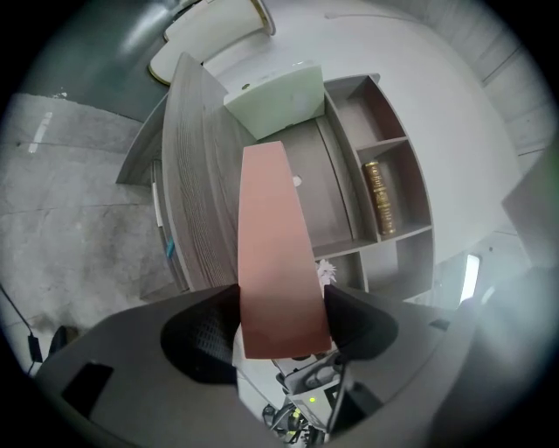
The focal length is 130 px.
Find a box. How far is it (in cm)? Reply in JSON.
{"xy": [271, 245], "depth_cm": 10.1}
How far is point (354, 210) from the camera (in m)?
0.475
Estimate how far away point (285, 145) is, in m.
0.538
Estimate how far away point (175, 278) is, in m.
0.461
